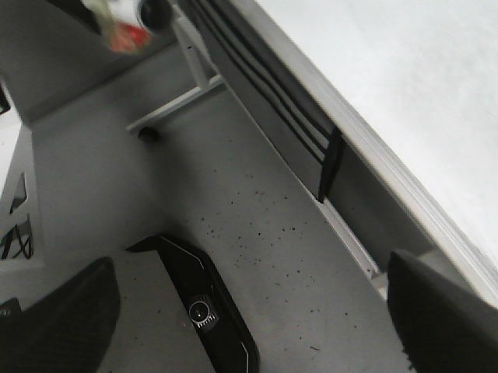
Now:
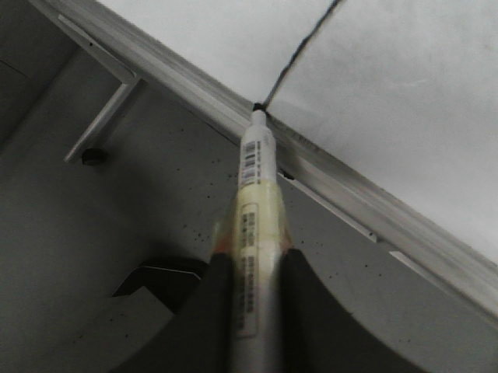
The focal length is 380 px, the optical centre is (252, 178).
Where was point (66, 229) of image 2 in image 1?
[102, 186]
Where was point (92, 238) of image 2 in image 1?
[120, 201]
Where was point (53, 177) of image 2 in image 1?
[108, 139]
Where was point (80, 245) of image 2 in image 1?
[108, 204]
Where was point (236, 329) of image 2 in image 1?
on the gripper
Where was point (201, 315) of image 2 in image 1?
on the gripper
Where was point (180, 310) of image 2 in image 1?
on the gripper
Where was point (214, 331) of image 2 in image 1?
on the gripper
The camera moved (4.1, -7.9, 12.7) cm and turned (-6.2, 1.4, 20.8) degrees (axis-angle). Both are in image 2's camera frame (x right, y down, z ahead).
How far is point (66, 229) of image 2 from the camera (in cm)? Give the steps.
Match in image 1: (102, 186)
Lens distortion: small
With the camera's turn undone = (102, 186) rotated by (6.2, -1.4, -20.8) degrees = (97, 200)
Shift in x = 97 - 66 = 31 px
Pixels from centre = 97 - 252 = -155 px
Depth = (focal length · move right - pixels from centre · move ahead) / shift = (380 · 4.1 - (-155) · 12.7) / 31 = (1558 - (-1968.5)) / 31 = 3526.5 / 31 = 113.8 cm
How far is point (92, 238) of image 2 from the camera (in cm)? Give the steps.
Match in image 1: (120, 201)
Lens distortion: small
With the camera's turn undone = (120, 201) rotated by (6.2, -1.4, -20.8) degrees = (120, 208)
Shift in y = 208 - 238 = -30 px
Pixels from centre = 208 - 178 = 30 px
Depth = (focal length · move down - pixels from centre · move ahead) / shift = (380 · (-7.9) - 30 · 12.7) / (-30) = (-3002 - 381) / (-30) = -3383 / (-30) = 112.8 cm
